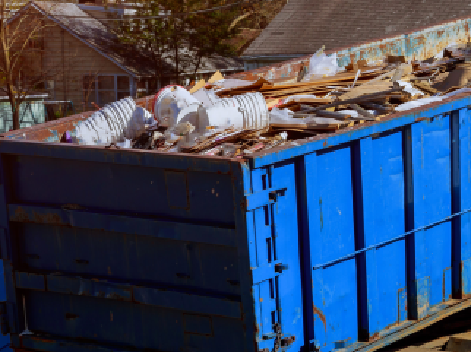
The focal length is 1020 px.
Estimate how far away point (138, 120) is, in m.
7.285
